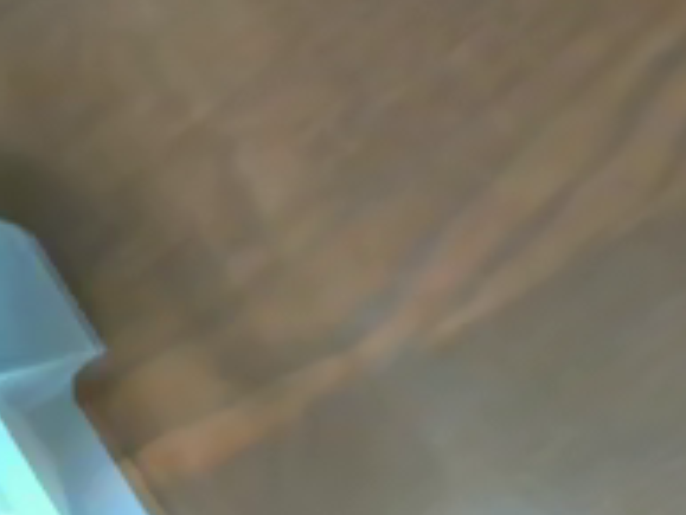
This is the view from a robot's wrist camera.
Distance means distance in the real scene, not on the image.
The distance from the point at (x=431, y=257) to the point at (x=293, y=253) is 5.2 cm.
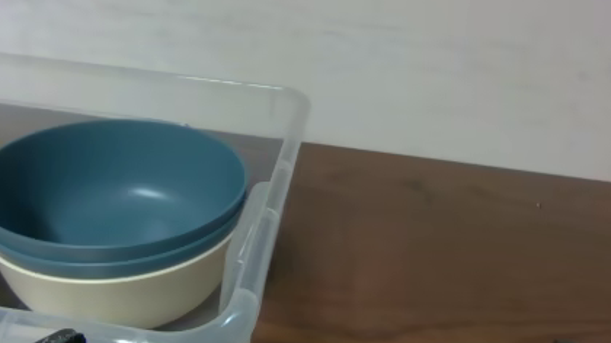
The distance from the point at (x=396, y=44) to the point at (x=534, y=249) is 26.8 cm.
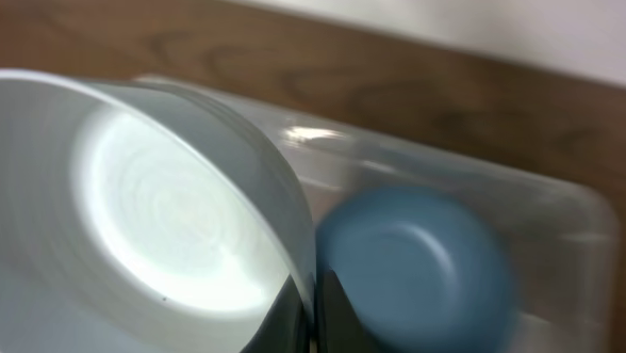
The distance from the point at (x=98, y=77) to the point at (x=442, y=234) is 48.1 cm.
